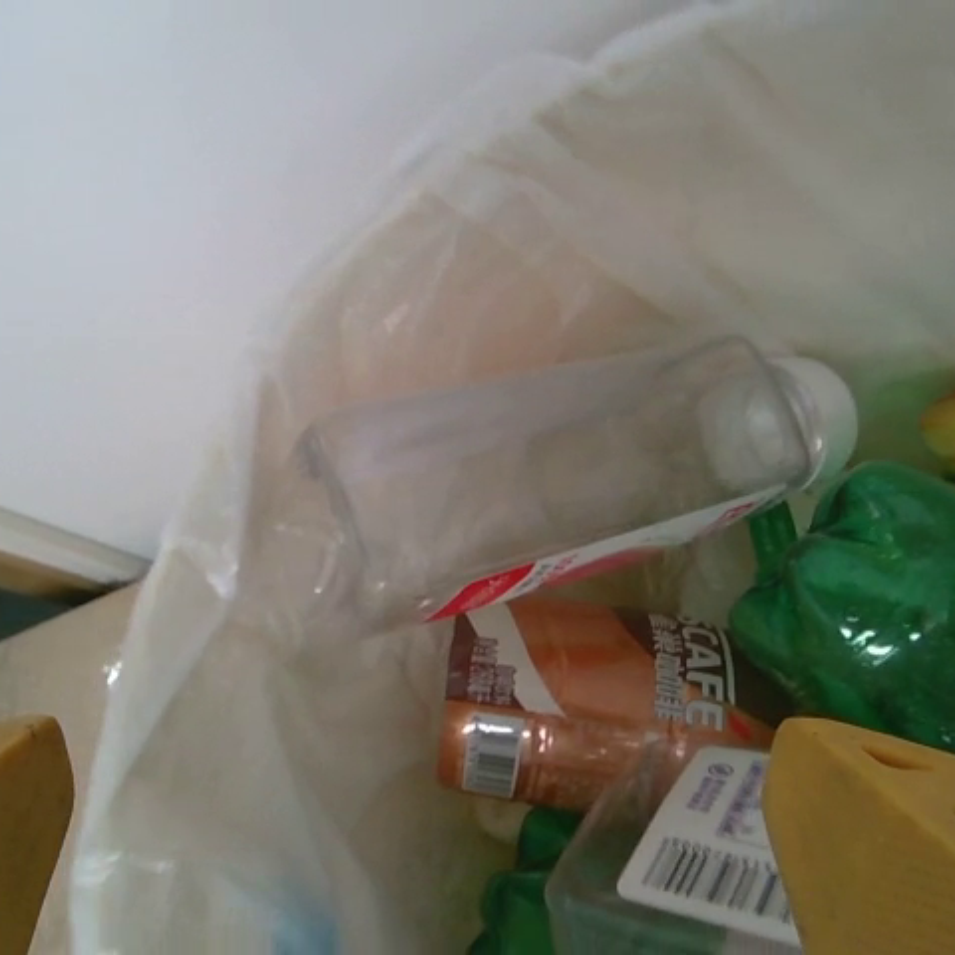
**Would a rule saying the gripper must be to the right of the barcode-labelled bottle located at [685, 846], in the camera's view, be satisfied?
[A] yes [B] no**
[B] no

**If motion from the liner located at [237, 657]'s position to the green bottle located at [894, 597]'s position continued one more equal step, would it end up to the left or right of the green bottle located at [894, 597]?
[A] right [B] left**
[A] right

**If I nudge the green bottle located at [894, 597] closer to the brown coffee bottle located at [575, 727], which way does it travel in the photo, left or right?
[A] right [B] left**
[B] left

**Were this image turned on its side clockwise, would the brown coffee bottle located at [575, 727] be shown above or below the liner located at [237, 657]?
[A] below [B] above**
[A] below

